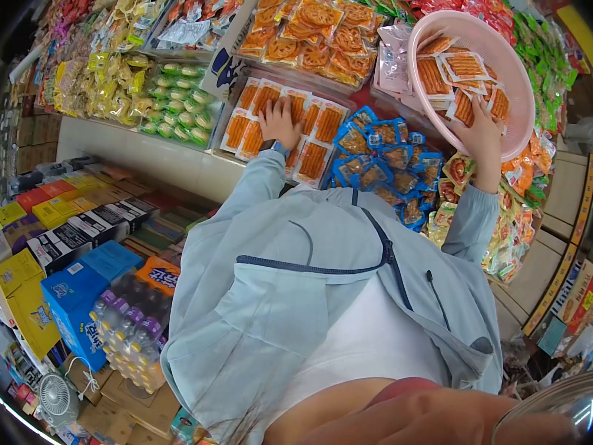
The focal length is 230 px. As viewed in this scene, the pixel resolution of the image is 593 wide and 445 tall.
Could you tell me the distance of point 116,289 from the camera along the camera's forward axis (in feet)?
1.834

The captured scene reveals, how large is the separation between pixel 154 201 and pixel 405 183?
1.396 m

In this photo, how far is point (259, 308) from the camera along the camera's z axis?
16.8 cm

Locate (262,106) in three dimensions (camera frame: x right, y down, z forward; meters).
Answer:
(-0.088, -0.300, 0.535)

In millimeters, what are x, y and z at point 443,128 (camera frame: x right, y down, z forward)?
(256, -166, 315)

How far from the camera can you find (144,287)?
24.65 inches

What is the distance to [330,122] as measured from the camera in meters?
0.534

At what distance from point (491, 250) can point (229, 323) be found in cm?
77.2

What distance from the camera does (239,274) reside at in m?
0.177

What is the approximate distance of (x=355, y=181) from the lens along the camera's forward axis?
1.710 feet

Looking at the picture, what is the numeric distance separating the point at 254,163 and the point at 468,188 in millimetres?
431

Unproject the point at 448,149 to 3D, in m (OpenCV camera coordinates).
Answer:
(0.430, -0.211, 0.524)

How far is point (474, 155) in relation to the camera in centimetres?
28.7

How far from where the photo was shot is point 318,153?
56.3cm

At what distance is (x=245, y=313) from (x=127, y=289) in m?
0.682

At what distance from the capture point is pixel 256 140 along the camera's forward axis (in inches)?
21.89
